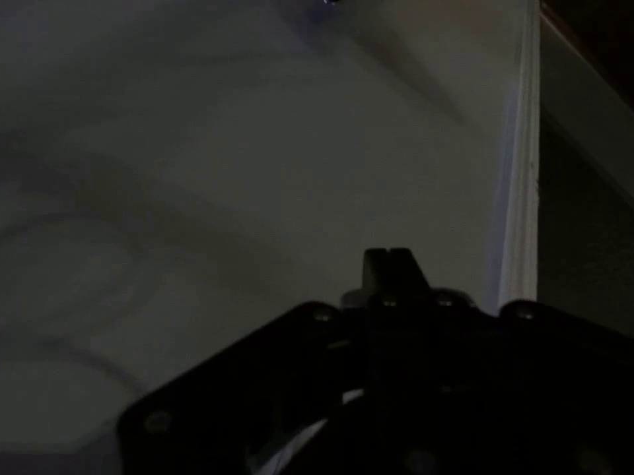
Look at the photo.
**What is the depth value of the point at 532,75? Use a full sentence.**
The camera is separated from the point at 532,75 by 88.7 centimeters.

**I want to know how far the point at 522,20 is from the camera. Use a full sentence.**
From where the picture was taken, the point at 522,20 is about 107.3 centimeters away.

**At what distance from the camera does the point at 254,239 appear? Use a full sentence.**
The point at 254,239 has a depth from the camera of 30.6 centimeters.

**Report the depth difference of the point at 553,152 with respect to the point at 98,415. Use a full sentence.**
The extra depth of the point at 553,152 over the point at 98,415 is 124.5 centimeters.

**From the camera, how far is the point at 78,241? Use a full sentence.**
The photo places the point at 78,241 at a depth of 23.8 centimeters.

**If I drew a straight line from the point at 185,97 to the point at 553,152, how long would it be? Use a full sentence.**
The direct distance between the point at 185,97 and the point at 553,152 works out to 137.3 centimeters.

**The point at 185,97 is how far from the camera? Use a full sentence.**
The range from the camera to the point at 185,97 is 33.6 centimeters.

